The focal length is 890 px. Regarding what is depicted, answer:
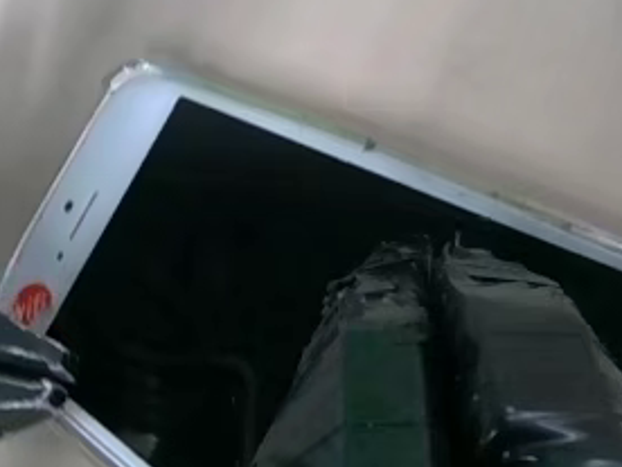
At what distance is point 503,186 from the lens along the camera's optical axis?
0.12 m

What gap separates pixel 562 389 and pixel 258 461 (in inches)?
0.92

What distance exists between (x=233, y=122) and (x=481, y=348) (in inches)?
3.43

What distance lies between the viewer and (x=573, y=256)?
0.11m

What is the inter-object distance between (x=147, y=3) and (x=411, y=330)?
122mm

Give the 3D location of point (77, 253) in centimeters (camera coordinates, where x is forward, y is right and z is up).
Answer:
(15.8, -4.1, -0.3)

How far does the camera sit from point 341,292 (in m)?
0.09

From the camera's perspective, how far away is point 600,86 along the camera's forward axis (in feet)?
0.38

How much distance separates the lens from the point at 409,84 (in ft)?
0.44

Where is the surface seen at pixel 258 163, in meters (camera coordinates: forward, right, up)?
(0.143, -0.008, 0.011)

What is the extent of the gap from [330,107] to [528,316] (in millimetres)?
70

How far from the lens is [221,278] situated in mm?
137

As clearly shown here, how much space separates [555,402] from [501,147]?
2.46 inches

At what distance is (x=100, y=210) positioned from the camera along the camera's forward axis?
0.520 ft

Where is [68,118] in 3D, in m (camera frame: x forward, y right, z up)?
(0.180, -0.049, 0.023)

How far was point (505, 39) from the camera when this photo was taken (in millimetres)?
125

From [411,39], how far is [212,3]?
0.05 meters

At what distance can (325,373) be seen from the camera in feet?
0.23
